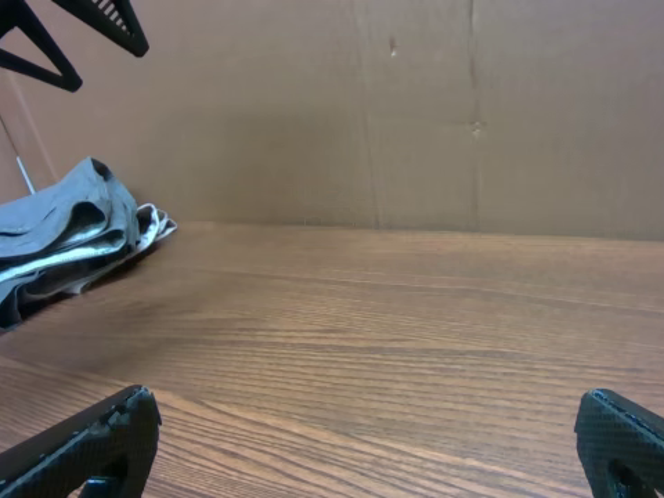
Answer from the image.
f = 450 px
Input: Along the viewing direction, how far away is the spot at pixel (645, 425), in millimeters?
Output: Somewhere near 70 millimeters.
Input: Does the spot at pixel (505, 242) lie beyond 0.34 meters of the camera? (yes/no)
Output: Yes
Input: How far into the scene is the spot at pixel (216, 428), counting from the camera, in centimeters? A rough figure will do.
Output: Close to 36 centimeters.
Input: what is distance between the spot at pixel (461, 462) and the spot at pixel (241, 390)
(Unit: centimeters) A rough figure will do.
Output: About 19 centimeters, straight-line.
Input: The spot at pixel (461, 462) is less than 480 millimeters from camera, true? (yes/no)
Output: Yes
